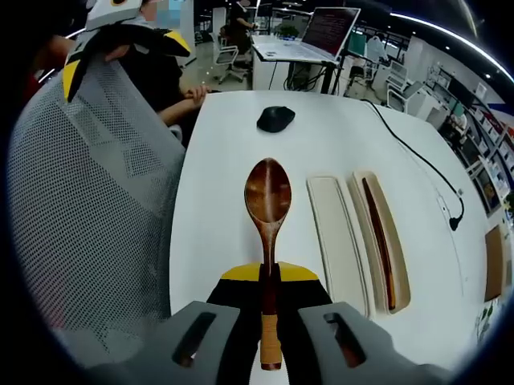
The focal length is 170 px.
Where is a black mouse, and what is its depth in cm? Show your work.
Position in the image: (275, 118)
Opposite edges: (262, 111), (286, 125)
Apparent span = √((286 - 262)² + (125 - 111)²) = 28 px
Actual span ≈ 5.8 cm
Depth = focal length × actual span / apparent span = 170 × 5.8 / 28 = 35.2 cm
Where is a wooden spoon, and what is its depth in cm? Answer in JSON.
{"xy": [268, 188], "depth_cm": 14.5}
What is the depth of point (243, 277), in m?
0.083
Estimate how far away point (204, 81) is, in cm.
244.2
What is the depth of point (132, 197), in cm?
17.6
